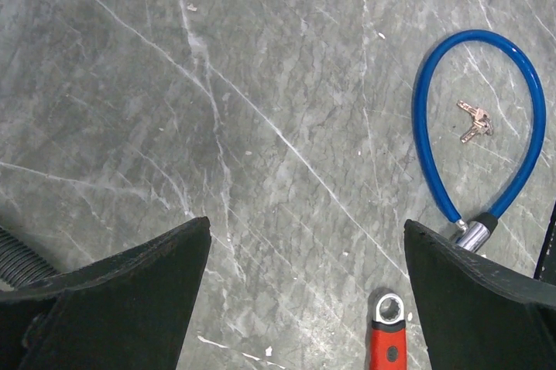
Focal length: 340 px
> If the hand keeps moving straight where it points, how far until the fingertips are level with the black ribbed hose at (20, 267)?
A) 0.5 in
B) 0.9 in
B)
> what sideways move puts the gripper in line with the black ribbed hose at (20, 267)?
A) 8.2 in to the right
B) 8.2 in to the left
B)
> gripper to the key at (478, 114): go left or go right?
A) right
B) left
A)
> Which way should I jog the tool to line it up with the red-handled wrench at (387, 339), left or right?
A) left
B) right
B)
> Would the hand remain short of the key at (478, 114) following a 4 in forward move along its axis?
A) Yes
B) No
A)
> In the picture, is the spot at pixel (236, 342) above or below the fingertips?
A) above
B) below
B)
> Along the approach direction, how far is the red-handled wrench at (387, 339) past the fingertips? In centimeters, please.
0.5 cm
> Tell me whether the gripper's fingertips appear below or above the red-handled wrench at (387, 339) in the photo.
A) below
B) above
B)
